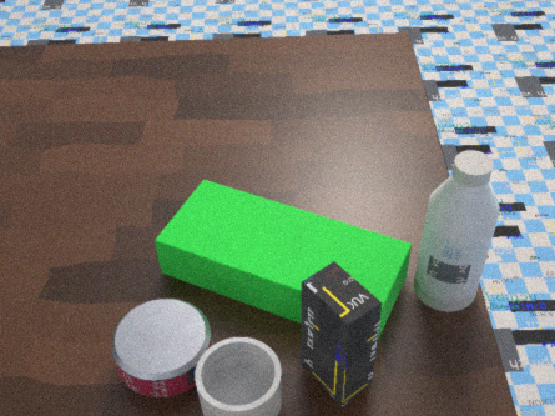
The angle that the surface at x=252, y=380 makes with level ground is 0°.
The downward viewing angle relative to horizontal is 44°.
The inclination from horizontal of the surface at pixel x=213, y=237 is 0°.
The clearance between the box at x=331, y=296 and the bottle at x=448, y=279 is 4 in.
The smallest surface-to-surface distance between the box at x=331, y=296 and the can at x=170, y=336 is 3 in.
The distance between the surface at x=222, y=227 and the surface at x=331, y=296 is 7 in.
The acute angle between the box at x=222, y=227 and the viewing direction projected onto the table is 63°.
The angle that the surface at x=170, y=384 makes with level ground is 89°.
